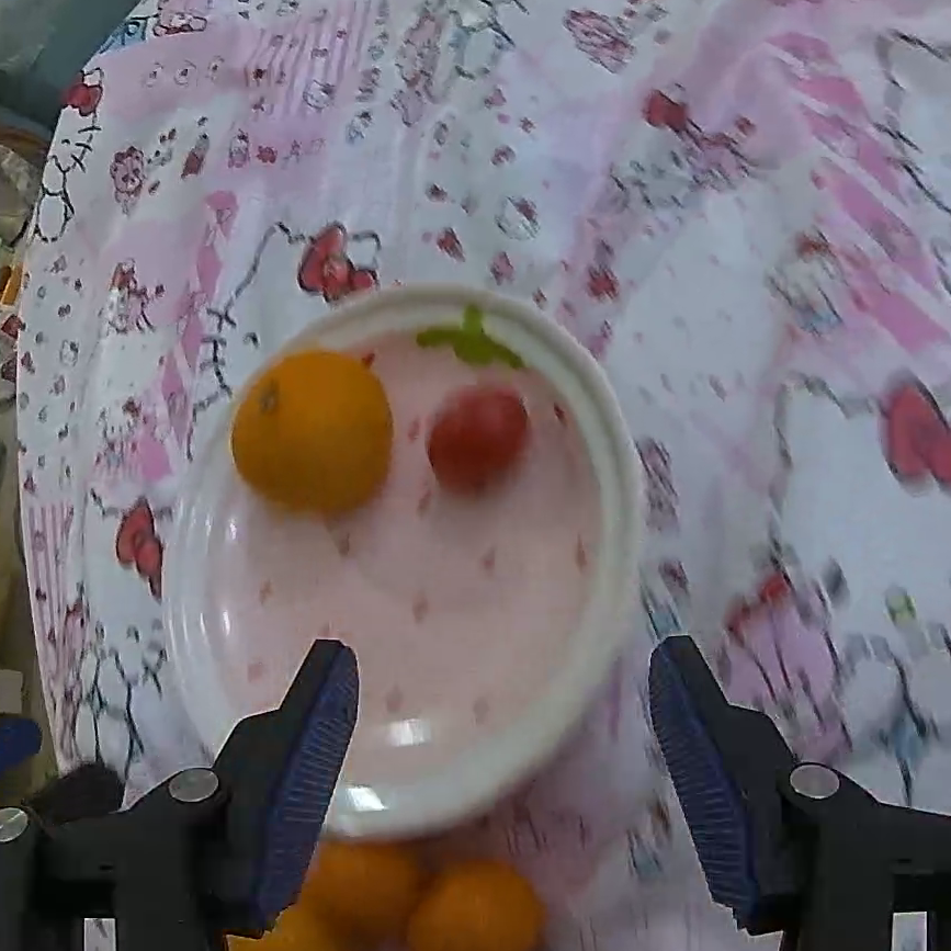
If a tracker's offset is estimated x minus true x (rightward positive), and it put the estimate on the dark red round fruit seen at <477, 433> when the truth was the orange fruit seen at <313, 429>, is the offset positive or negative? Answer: Positive.
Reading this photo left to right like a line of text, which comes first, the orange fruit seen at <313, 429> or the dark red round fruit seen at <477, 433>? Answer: The orange fruit.
